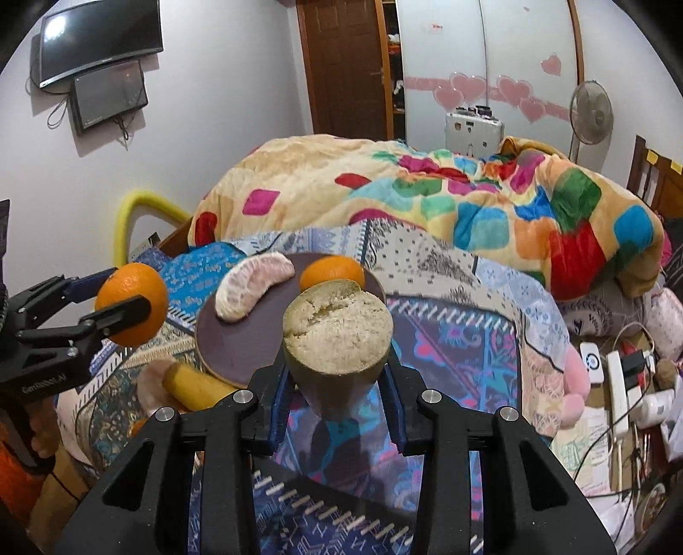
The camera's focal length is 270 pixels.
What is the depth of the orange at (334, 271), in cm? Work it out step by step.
True size: about 6.0 cm
Endpoints: (301, 274), (364, 270)
Apparent size = sqrt((364 - 301)^2 + (274 - 270)^2) = 63 px
Depth = focal length * true size / apparent size = 270 * 6.0 / 63 = 25.7 cm
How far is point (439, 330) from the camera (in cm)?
23.6
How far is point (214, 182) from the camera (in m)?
1.521
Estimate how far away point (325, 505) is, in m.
0.130
